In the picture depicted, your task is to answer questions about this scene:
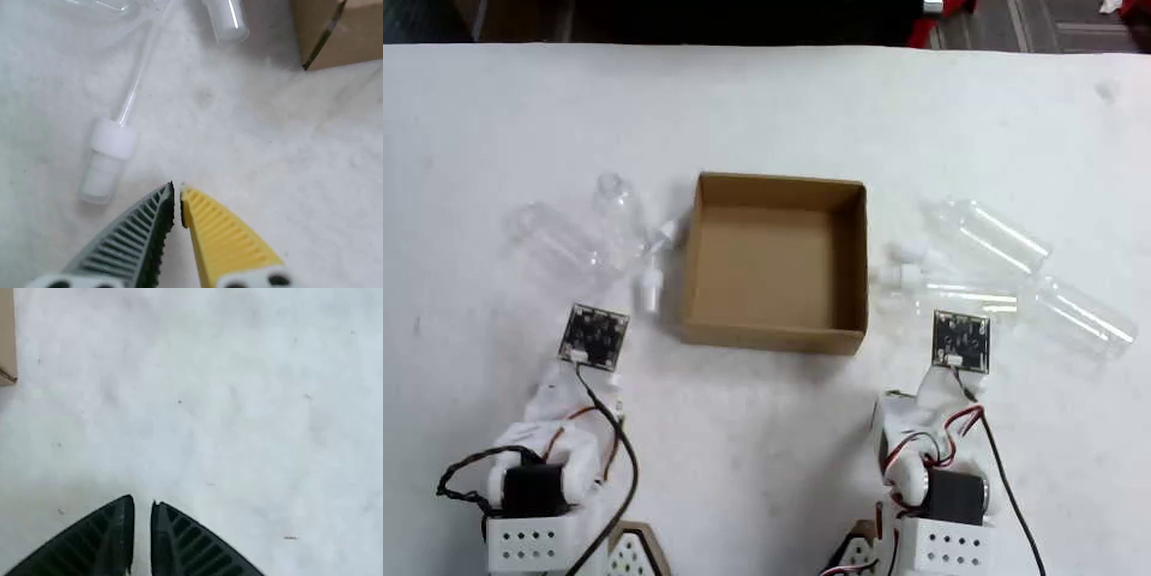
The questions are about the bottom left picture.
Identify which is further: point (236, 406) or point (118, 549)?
point (236, 406)

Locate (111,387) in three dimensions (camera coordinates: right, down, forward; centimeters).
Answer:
(-2.8, -1.6, 17.5)

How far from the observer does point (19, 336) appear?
0.581ft

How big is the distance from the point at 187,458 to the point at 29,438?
55 mm

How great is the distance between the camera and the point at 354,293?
18.4 centimetres

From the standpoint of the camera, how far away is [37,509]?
0.165 meters

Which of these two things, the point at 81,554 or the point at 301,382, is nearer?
the point at 81,554

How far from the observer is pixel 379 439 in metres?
0.177

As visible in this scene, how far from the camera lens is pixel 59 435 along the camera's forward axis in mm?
171

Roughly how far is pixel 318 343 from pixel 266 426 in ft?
0.117

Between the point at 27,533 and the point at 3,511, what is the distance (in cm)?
1.1

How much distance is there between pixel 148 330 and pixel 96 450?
4.7 cm

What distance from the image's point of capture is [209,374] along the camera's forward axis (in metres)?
0.179

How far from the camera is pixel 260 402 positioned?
0.583ft

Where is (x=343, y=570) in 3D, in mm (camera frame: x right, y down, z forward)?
(51, 46, 168)

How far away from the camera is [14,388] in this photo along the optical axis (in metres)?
0.173

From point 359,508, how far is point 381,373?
0.157ft

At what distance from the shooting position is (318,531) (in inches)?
6.71

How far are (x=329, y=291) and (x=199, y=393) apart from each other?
59 millimetres

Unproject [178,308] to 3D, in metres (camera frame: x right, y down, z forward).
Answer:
(-0.005, -0.044, 0.182)

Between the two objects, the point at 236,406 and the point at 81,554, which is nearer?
the point at 81,554
